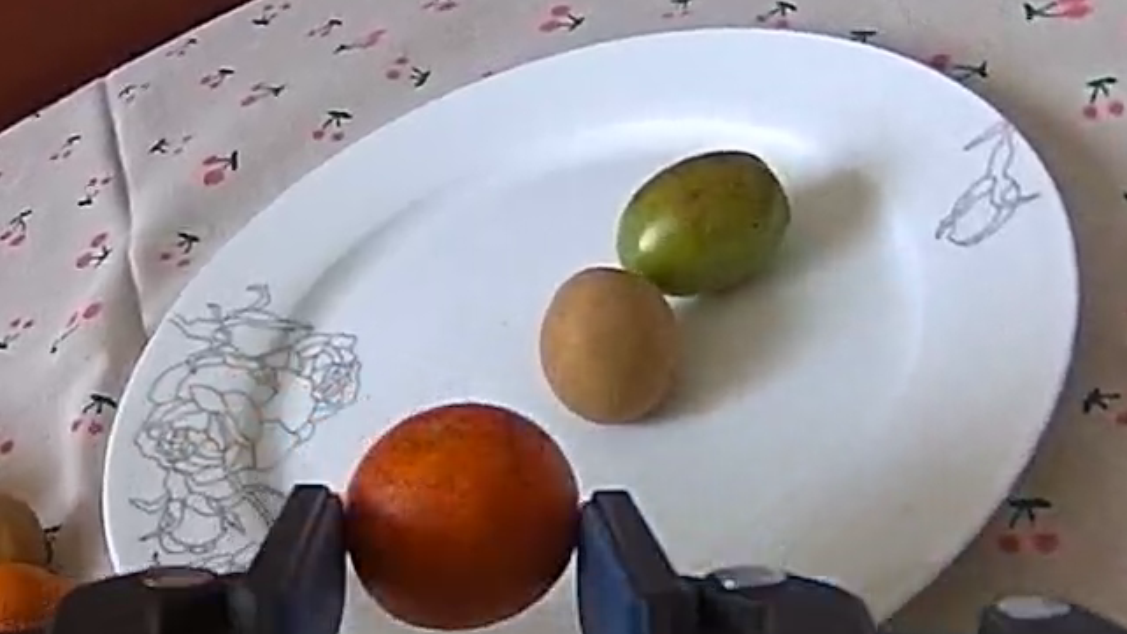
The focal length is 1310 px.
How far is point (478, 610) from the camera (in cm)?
13.6
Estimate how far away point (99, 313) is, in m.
0.341
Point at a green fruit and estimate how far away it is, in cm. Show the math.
Location: (710, 223)
Opposite edges: (617, 241), (789, 207)
Size in pixels = √((789 - 617)² + (241 - 207)²) = 175 px
Physical size ≈ 3.5 cm
Depth = focal length × physical size / size in pixels = 1310 × 3.5 / 175 = 26.2 cm
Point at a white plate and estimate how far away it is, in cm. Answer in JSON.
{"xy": [866, 397], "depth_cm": 22.8}
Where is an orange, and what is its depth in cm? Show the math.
Location: (466, 501)
Opposite edges: (460, 404), (460, 629)
Size in pixels = 629 - 404 = 225 px
Physical size ≈ 2.5 cm
Depth = focal length × physical size / size in pixels = 1310 × 2.5 / 225 = 14.6 cm
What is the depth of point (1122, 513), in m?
0.192
